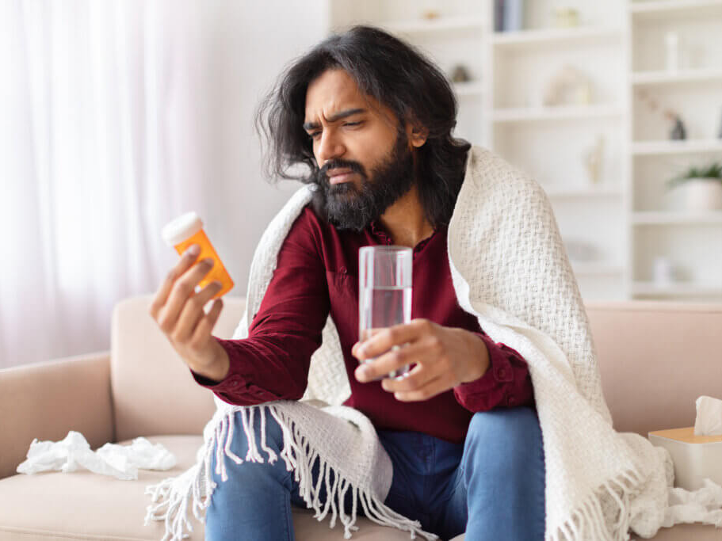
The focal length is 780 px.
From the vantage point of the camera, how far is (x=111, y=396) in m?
1.88

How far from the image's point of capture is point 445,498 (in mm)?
1267

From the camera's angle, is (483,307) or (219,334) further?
(219,334)

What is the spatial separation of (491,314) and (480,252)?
0.12 metres

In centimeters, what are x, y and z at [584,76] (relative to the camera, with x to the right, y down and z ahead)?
(109, -95, 381)

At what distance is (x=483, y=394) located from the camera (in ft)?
3.45

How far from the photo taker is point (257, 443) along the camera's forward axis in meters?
1.14

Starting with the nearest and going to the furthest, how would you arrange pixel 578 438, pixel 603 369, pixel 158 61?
pixel 578 438
pixel 603 369
pixel 158 61

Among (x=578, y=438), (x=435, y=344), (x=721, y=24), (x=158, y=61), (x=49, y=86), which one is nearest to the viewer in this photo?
(x=435, y=344)

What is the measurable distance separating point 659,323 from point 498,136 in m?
2.39

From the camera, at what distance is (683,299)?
12.0ft

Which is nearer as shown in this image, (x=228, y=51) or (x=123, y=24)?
(x=123, y=24)

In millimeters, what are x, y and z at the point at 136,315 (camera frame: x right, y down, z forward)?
(-552, 111, 1911)

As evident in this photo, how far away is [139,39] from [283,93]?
140 cm

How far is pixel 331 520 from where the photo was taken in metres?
1.20

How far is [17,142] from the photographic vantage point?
7.08 ft

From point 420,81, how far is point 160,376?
928 millimetres

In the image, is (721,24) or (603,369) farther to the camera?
(721,24)

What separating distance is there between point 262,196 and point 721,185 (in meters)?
2.06

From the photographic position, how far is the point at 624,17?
368cm

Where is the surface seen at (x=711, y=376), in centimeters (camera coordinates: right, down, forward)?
(68, 21, 153)

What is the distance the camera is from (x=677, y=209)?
12.2ft

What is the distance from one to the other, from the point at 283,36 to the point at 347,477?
2.51m
